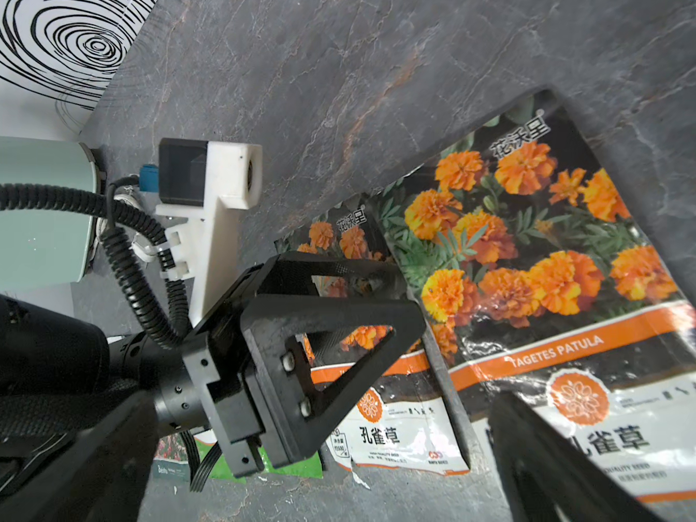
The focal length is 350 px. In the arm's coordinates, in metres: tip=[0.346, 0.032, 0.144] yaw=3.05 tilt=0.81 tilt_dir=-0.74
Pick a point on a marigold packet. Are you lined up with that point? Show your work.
Marigold packet: at (565, 320)
Going straight down, the gripper lands at: (478, 305)
Error right in the picture ≈ 0.040 m
Error up in the picture ≈ 0.001 m
Picture right, in the arm's axes = (cos(yaw), sin(yaw)) = (cos(3.05), sin(3.05)) = (-0.996, 0.091)
Picture up, in the arm's axes = (-sin(yaw), cos(yaw)) = (-0.091, -0.996)
Move = error right × picture right + error up × picture up = 0.040 × (-0.996, 0.091) + 0.001 × (-0.091, -0.996) = (-0.040, 0.003) m
Target = tip + move = (0.346, 0.032) + (-0.040, 0.003) = (0.306, 0.035) m
Length of the move = √((-0.040)² + 0.003²) = 0.040 m
Lined up (within 0.02 m)? 0.040 ≥ 0.02, so no
